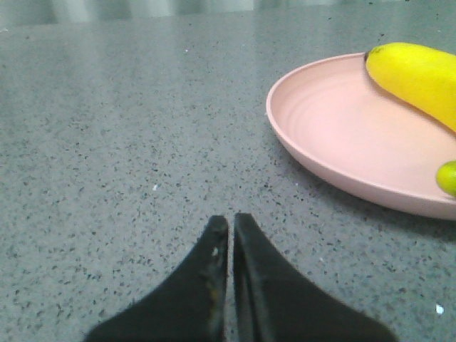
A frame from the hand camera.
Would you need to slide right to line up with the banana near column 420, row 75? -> yes
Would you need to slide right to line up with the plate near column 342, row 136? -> yes
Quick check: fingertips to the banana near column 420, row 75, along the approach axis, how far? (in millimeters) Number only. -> 157
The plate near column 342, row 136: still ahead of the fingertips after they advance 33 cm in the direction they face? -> no
